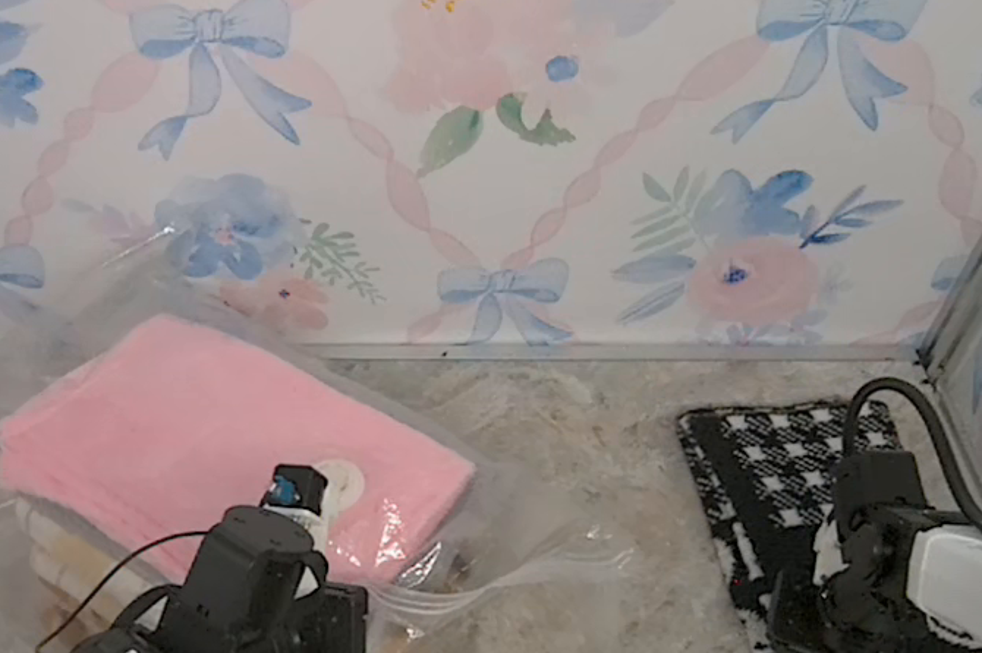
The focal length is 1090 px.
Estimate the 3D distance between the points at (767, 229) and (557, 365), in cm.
26.0
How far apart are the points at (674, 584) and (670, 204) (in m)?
0.395
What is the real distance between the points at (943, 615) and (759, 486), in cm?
39.3
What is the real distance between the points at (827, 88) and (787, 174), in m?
0.098
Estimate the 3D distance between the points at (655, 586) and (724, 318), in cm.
36.2
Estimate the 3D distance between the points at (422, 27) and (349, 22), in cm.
6.6
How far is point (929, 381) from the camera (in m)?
1.259
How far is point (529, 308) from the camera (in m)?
1.235
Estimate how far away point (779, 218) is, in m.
1.145
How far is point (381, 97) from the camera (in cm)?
103.4
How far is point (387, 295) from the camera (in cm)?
122.1
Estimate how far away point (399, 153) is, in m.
1.085
